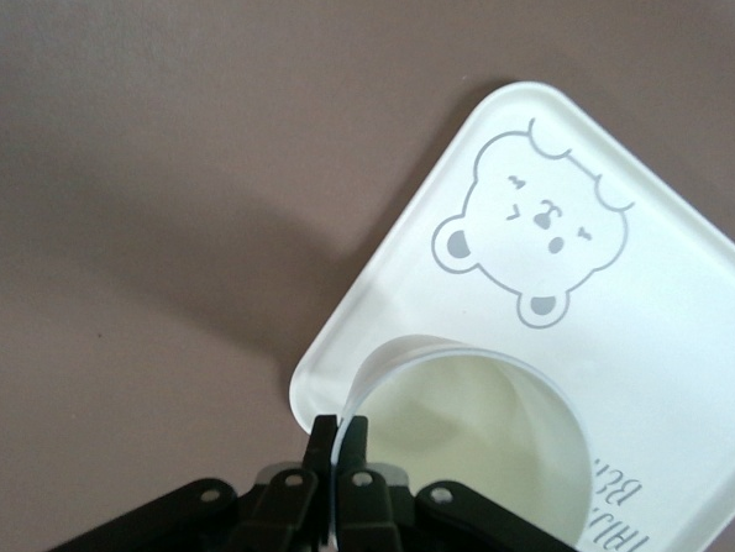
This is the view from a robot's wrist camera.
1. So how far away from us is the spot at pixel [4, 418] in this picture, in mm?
Roughly 252 millimetres.
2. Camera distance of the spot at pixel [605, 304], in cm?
I'd say 27.6 centimetres.
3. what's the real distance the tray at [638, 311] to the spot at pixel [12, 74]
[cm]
34.4 centimetres
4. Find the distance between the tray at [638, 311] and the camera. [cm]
Depth: 27.9 centimetres.
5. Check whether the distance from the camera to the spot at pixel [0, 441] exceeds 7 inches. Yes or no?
yes
